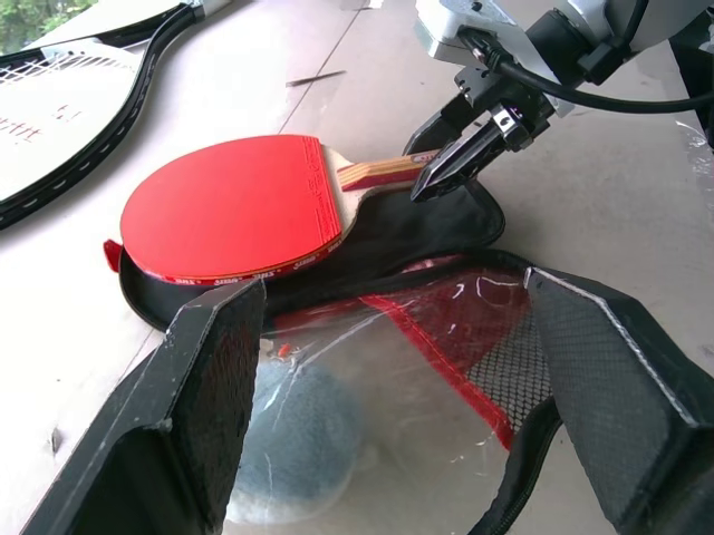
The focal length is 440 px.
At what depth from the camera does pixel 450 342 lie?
0.25 metres

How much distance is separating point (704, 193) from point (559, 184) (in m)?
0.11

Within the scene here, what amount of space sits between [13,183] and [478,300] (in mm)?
364

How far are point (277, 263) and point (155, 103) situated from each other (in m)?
0.29

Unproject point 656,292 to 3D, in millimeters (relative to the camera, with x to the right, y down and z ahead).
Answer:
(196, 17, 284)

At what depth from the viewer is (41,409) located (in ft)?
0.76

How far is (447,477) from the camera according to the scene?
0.21m

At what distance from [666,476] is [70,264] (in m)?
0.34

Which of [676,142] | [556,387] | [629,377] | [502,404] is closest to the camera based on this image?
[629,377]

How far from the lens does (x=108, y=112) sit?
41.4 centimetres

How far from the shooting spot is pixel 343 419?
203 millimetres

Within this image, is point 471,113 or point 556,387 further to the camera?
point 471,113

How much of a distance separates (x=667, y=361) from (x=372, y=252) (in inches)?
9.65

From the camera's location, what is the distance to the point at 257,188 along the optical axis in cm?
30.1

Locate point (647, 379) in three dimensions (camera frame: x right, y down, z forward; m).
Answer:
(0.041, 0.016, 0.062)

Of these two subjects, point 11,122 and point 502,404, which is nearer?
point 502,404

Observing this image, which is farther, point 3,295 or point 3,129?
point 3,129

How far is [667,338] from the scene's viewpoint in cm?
6.6

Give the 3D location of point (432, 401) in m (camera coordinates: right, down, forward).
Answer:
(0.041, 0.075, 0.242)

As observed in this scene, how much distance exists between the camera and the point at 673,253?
1.003 ft

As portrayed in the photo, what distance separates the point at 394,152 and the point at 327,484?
0.914ft

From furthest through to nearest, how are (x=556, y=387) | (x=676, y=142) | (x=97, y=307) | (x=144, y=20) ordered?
(x=144, y=20) → (x=676, y=142) → (x=97, y=307) → (x=556, y=387)

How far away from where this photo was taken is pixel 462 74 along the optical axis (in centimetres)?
27.0
